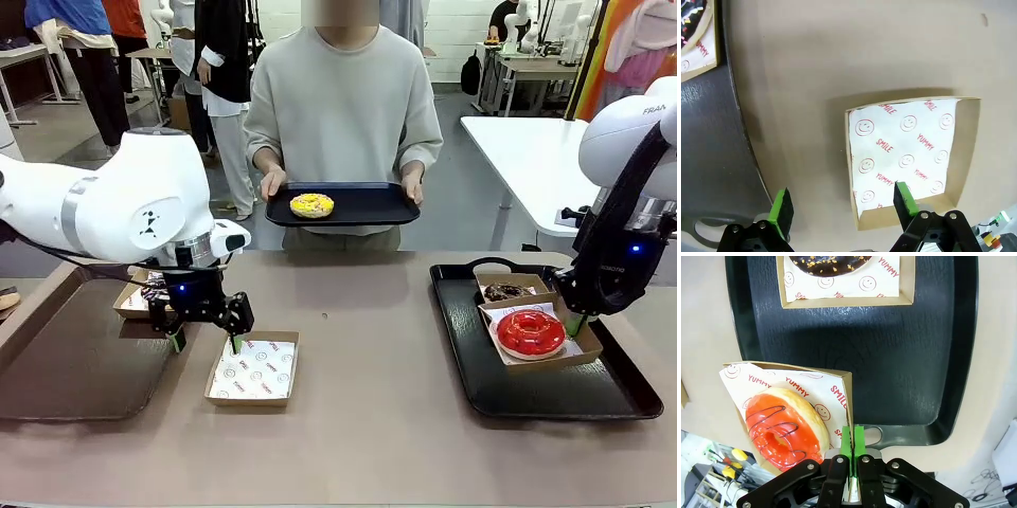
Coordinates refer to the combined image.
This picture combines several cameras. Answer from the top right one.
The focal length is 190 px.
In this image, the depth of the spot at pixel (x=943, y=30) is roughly 6 inches.
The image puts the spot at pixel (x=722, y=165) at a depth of 7 inches.
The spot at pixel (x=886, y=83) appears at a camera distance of 7 inches.
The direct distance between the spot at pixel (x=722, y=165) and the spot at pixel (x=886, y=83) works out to 8 inches.
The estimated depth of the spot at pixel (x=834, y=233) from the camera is 9 inches.
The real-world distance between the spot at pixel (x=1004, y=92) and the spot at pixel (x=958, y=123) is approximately 4 inches.
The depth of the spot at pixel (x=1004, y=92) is 7 inches.
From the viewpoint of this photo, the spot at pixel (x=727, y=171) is 7 inches away.
